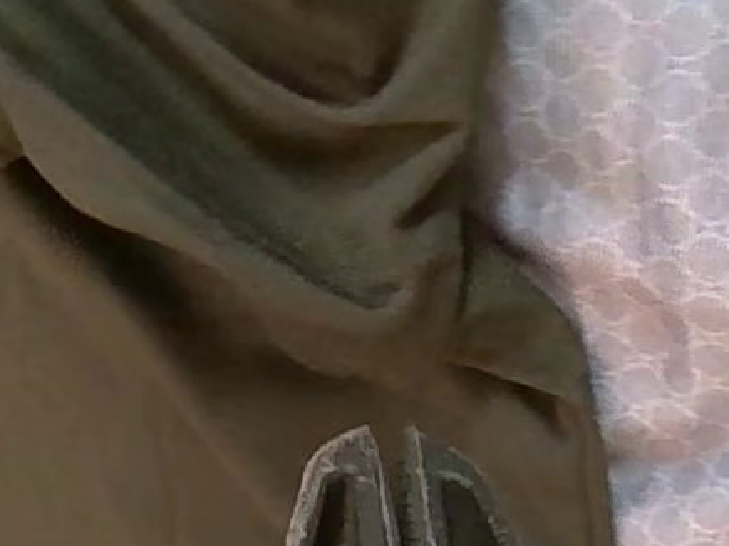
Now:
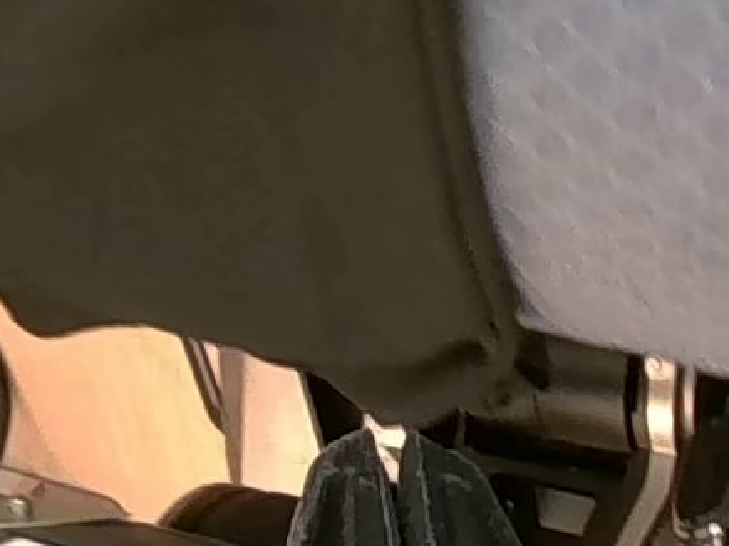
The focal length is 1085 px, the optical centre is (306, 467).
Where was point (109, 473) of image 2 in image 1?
out of view
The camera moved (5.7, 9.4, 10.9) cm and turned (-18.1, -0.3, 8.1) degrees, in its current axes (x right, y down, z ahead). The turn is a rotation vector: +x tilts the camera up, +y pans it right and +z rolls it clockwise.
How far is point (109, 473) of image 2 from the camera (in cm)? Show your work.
Same point in image 1: out of view, so can't triangulate
Depth by eye ≈ 148.2 cm
